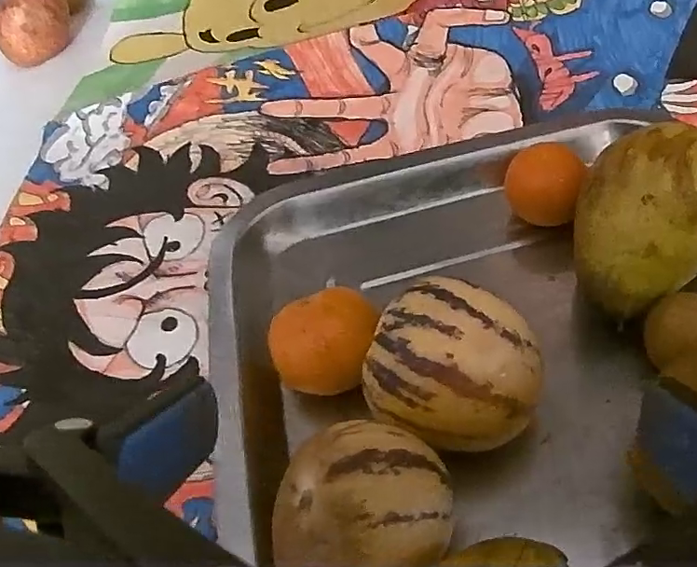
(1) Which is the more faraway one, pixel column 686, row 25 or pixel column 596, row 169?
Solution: pixel column 686, row 25
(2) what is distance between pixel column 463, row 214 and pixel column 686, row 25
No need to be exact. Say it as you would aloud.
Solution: sixteen centimetres
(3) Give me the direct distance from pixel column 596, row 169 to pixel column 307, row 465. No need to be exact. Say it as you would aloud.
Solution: thirteen centimetres
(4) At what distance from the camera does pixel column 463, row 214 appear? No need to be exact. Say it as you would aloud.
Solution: twenty-seven centimetres
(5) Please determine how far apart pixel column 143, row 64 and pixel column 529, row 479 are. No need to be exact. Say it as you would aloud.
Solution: thirty-five centimetres
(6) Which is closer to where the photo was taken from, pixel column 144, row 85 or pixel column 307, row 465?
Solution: pixel column 307, row 465
